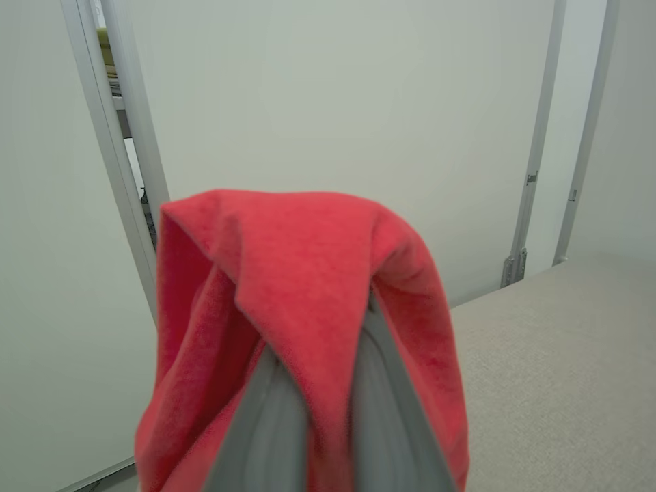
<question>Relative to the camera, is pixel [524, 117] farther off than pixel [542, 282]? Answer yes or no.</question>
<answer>yes</answer>
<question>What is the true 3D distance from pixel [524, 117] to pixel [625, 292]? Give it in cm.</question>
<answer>57.4</answer>
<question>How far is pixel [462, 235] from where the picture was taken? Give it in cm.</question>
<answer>102.3</answer>
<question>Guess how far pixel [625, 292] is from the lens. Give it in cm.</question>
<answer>67.1</answer>
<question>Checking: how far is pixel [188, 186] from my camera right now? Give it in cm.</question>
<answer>56.6</answer>
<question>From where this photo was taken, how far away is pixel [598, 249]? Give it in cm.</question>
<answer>91.4</answer>
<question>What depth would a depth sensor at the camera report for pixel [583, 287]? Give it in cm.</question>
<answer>69.3</answer>
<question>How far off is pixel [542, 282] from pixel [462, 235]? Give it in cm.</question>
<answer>33.6</answer>
